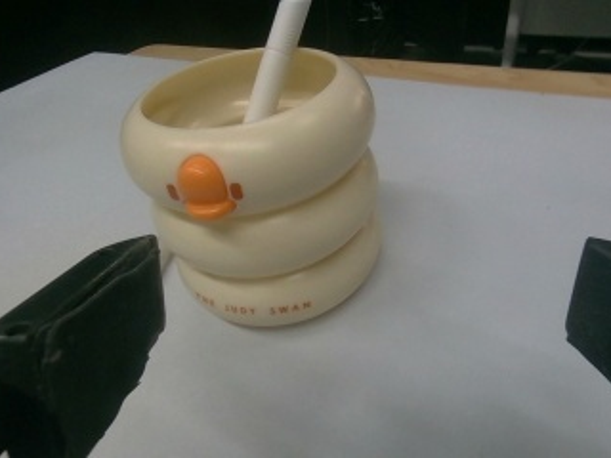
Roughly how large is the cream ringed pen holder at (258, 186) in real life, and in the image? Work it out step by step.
Physical size: about 12.6 cm
Edges: (244, 52), (258, 325)
Apparent size = sqrt((258 - 244)^2 + (325 - 52)^2) = 273 px
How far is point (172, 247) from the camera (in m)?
0.169
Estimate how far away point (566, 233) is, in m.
0.215
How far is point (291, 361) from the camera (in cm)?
18.0
